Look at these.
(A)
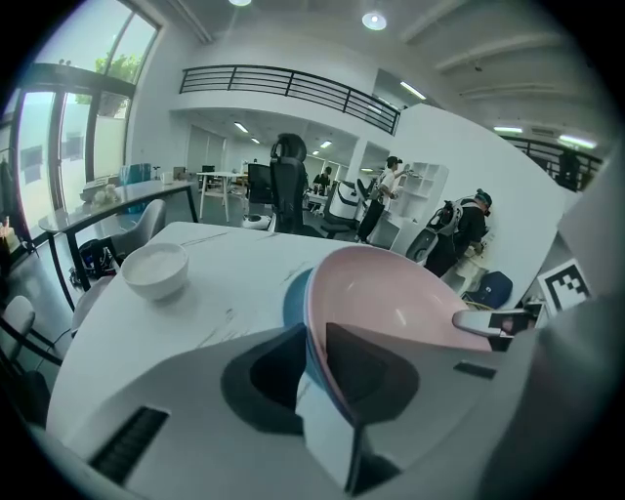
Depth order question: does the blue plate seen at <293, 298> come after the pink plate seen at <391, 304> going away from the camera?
Yes
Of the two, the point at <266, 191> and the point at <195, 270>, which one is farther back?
That's the point at <266, 191>.
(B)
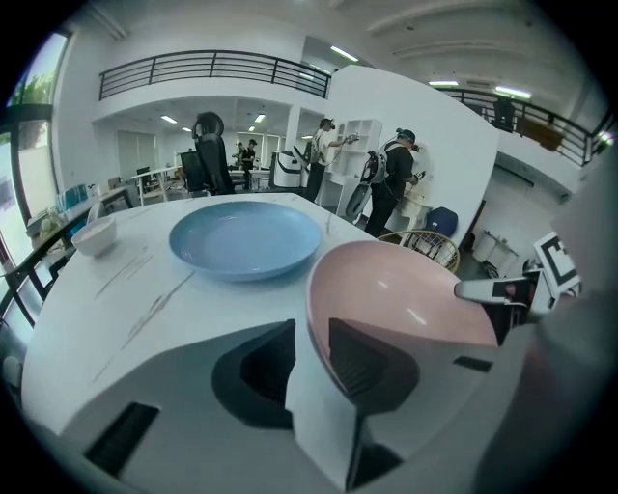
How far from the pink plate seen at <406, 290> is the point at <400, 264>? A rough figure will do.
It comes to 3 centimetres.
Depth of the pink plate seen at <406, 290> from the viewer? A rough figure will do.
The depth is 15 centimetres.
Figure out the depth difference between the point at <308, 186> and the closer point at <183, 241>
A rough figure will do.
About 242 centimetres.
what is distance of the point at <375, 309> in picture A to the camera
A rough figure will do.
15 centimetres, roughly.
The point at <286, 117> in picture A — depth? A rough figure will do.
About 294 centimetres.
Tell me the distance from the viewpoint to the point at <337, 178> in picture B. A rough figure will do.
It's about 247 centimetres away.
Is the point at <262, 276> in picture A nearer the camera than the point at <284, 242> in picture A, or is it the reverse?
The nearer one is the point at <262, 276> in picture A.
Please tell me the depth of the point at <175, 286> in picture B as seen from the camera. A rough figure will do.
14 centimetres or so.
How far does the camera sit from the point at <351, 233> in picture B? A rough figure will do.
Roughly 35 centimetres from the viewpoint.
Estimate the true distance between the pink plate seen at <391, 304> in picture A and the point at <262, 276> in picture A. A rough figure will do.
21 centimetres or so.
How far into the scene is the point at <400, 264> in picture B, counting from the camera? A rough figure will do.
About 16 centimetres.
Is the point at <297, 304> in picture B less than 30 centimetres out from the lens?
Yes
